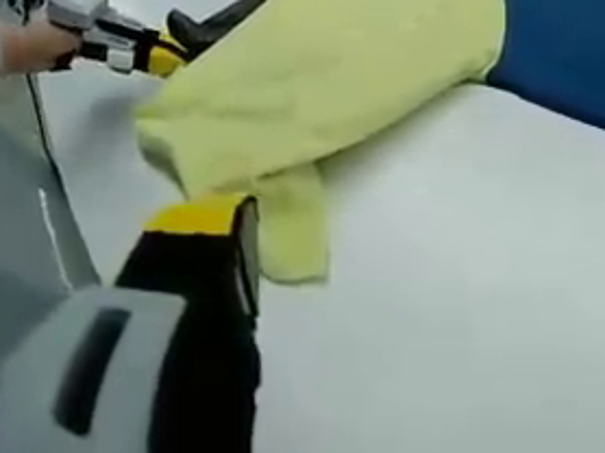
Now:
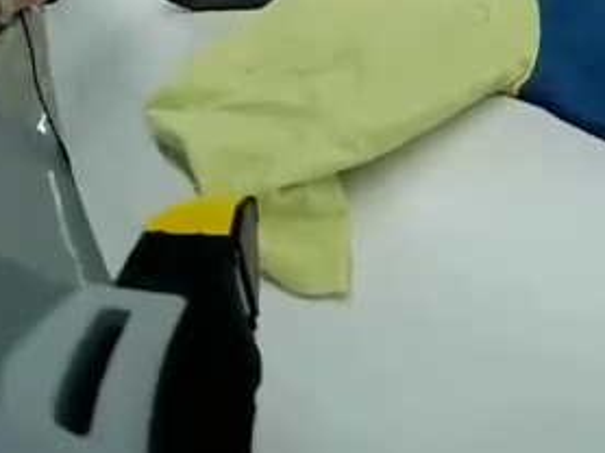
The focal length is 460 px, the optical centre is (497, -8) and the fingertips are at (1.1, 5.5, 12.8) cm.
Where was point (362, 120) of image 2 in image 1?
[337, 115]
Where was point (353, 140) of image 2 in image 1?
[329, 132]
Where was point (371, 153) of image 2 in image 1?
[345, 142]
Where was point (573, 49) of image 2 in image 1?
[538, 36]
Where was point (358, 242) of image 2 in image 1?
[335, 227]
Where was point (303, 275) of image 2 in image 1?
[281, 262]
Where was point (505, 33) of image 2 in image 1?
[473, 27]
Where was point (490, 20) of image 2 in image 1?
[458, 16]
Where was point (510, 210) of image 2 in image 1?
[482, 188]
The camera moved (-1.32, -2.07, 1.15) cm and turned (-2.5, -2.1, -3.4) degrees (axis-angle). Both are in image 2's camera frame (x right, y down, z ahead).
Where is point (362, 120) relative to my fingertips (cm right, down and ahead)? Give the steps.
Match in image 1: (337, 115)
Lens distortion: large, but it mostly cancels out here
Corrected for the turn = (337, 115) rotated by (2.5, 2.1, 3.4) degrees = (351, 83)
Disparity in y = 83 - 120 = -37 px
Pixels from centre = 83 - (-8) = 91 px
Depth = (focal length · move down - pixels from centre · move ahead) / disparity = (460 · (-2.07) - 91 · 1.15) / (-37) = (-952.2 - 104.65) / (-37) = -1056.85 / (-37) = 28.6 cm
Right of the camera ≈ -8.9 cm
Down from the camera ≈ 8.5 cm
Offset = (right, down, depth) - fingertips = (-8.9, 8.5, 28.6) - (1.1, 5.5, 12.8) = (-10.0, 3.0, 15.8) cm
If I closed now, would that point be between the fingertips? no
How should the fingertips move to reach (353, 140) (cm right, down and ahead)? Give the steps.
Match in image 1: (329, 132)
Lens distortion: large, but it mostly cancels out here
Corrected for the turn = (329, 132) rotated by (2.5, 2.1, 3.4) degrees = (343, 99)
Disparity in y = 99 - 140 = -41 px
Pixels from centre = 99 - (-8) = 107 px
Depth = (focal length · move down - pixels from centre · move ahead) / disparity = (460 · (-2.07) - 107 · 1.15) / (-41) = (-952.2 - 123.05) / (-41) = -1075.25 / (-41) = 26.2 cm
Right of the camera ≈ -8.9 cm
Down from the camera ≈ 9.1 cm
Offset = (right, down, depth) - fingertips = (-8.9, 9.1, 26.2) - (1.1, 5.5, 12.8) = (-10.0, 3.6, 13.4) cm
If I closed now, would that point be between the fingertips? no
